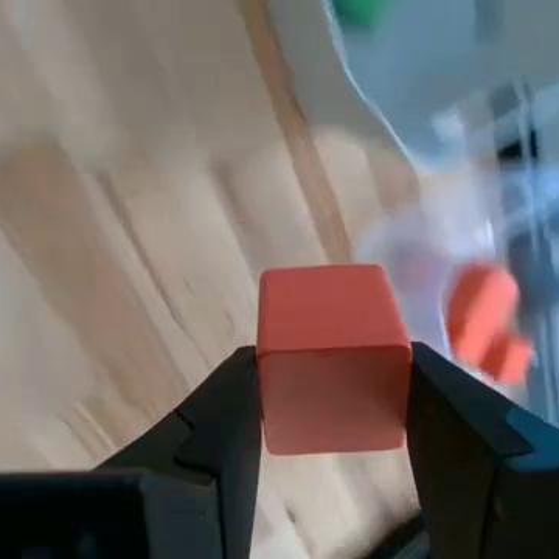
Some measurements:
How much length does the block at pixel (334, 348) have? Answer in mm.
About 40 millimeters

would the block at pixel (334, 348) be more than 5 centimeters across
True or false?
False

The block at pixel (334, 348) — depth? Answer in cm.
About 9.3 centimeters

